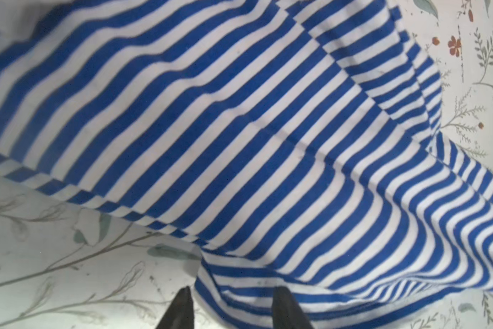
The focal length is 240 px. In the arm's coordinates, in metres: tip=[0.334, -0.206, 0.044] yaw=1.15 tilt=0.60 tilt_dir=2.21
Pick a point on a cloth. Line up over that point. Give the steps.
Cloth: pixel (219, 101)
Going straight down, the gripper lands at: (227, 277)
Error right in the image ≈ -0.007 m
Error up in the image ≈ 0.077 m
Image right, in the arm's axes = (cos(yaw), sin(yaw)) = (cos(1.15), sin(1.15)) = (0.408, 0.913)
Image up, in the arm's axes = (-sin(yaw), cos(yaw)) = (-0.913, 0.408)
Move = error right × image right + error up × image up = -0.007 × (0.408, 0.913) + 0.077 × (-0.913, 0.408) = (-0.073, 0.025) m
Target = tip + move = (0.334, -0.206) + (-0.073, 0.025) = (0.261, -0.181) m
Distance to move = √((-0.073)² + 0.025²) = 0.077 m
Lined up before moving (within 0.02 m)? 0.077 ≥ 0.02, so no
